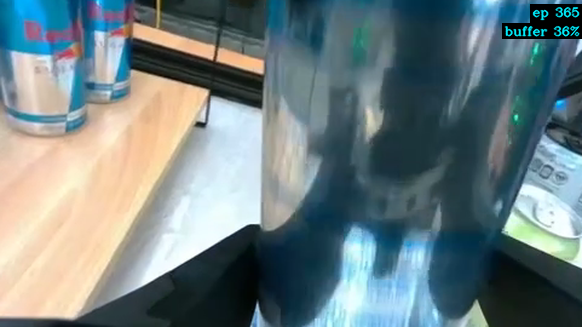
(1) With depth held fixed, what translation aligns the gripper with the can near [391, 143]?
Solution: right by 0.0 centimetres, up by 3.8 centimetres
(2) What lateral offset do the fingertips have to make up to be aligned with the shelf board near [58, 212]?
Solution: left by 17.3 centimetres
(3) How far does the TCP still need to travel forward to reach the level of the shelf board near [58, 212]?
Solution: 11.4 centimetres
